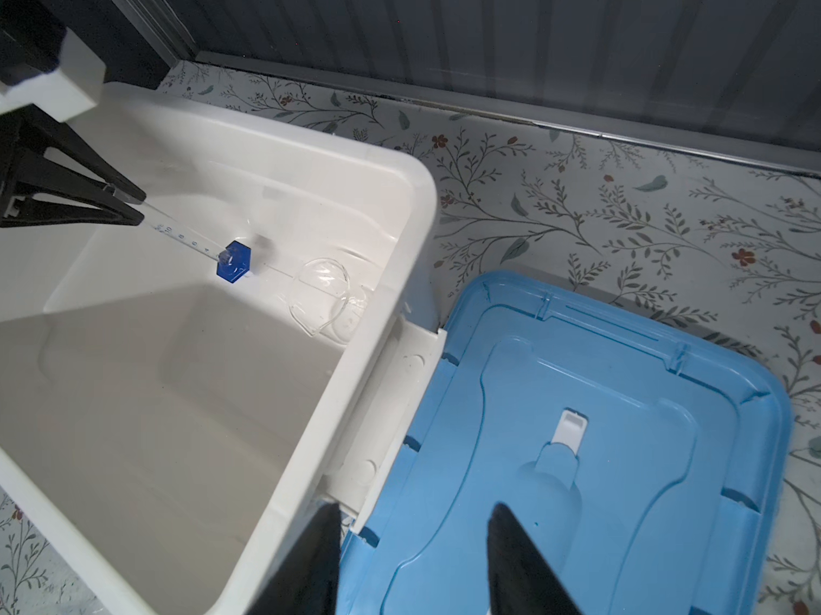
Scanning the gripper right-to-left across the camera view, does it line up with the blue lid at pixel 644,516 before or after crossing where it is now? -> before
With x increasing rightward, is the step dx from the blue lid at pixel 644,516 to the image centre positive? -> no
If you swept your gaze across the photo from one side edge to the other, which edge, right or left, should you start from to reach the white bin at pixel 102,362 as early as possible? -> left
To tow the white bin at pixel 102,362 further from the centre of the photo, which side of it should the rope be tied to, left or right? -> left
